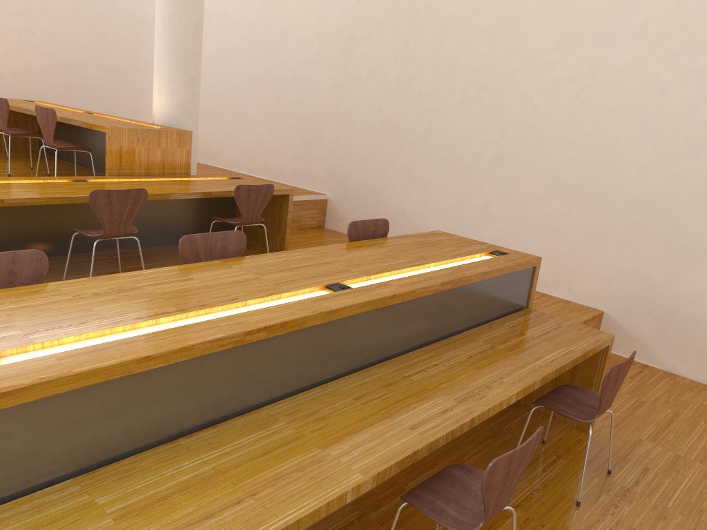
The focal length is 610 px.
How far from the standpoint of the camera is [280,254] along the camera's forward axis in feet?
10.0

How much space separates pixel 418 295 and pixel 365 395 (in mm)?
598

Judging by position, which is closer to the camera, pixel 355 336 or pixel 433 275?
pixel 355 336

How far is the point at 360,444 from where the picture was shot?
202cm

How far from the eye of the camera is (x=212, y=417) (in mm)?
2037

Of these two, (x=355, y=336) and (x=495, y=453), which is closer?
(x=355, y=336)

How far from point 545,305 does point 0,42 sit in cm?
687

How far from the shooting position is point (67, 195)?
3890mm

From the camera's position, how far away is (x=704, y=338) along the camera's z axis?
175 inches

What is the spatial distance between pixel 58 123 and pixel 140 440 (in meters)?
6.17

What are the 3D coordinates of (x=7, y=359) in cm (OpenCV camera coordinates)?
(-96, 26, 169)

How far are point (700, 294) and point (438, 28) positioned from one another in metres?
3.17

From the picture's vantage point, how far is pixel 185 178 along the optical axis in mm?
5192

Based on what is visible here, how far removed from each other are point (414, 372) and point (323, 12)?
16.5 feet

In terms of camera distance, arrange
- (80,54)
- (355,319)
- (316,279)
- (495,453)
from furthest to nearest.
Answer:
(80,54)
(495,453)
(316,279)
(355,319)

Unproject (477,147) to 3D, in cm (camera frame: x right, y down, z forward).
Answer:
(111, -105, 549)

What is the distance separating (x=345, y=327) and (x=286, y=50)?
5278 mm

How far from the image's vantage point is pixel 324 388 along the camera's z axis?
7.82 feet

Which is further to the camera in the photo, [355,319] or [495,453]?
[495,453]

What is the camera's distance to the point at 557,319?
11.7 ft

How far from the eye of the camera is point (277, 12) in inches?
274

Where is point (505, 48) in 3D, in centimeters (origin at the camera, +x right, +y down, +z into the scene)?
(129, -184, 520)

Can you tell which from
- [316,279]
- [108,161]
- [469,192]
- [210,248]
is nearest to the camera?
[316,279]
